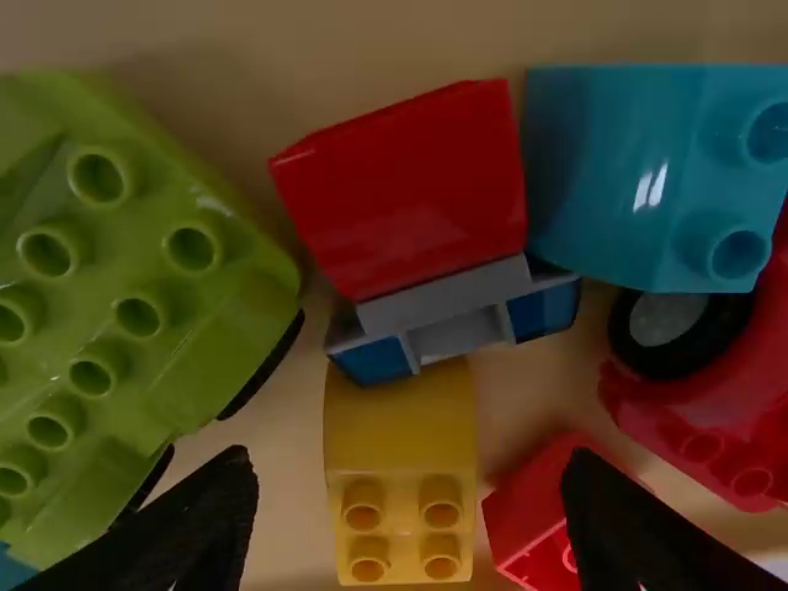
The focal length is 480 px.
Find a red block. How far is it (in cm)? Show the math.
Position in the image: (403, 196)
Edges: (298, 228), (519, 157)
Size in the image = sqrt((519 - 298)^2 + (228 - 157)^2) = 232 px
Actual size: about 3.3 cm
Depth = focal length * actual size / size in the image = 480 * 3.3 / 232 = 6.8 cm
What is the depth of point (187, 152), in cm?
8.3
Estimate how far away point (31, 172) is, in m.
0.072
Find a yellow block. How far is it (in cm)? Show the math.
Position in the image: (400, 437)
Edges: (327, 475), (476, 469)
Size in the image = sqrt((476 - 327)^2 + (475 - 469)^2) = 149 px
Actual size: about 2.9 cm
Depth = focal length * actual size / size in the image = 480 * 2.9 / 149 = 9.3 cm
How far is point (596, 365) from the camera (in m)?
0.111
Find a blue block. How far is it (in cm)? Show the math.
Position in the image: (658, 163)
Edges: (655, 67), (655, 291)
Size in the image = 291 - 67 = 224 px
Actual size: about 3.1 cm
Depth = focal length * actual size / size in the image = 480 * 3.1 / 224 = 6.6 cm
